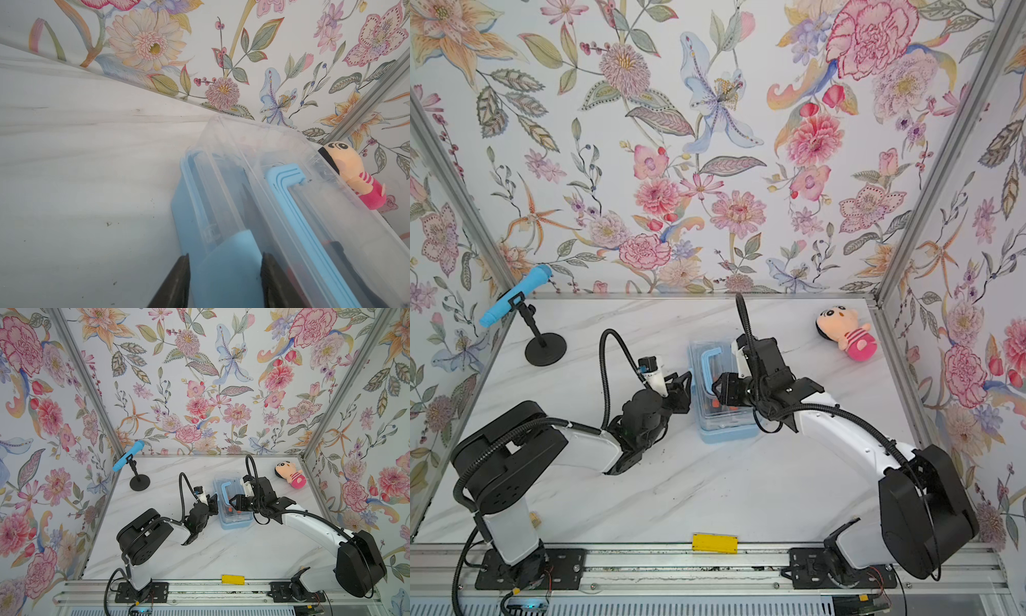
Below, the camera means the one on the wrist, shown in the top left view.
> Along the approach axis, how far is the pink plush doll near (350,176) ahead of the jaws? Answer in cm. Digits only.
30.7
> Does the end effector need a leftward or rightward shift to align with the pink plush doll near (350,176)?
right
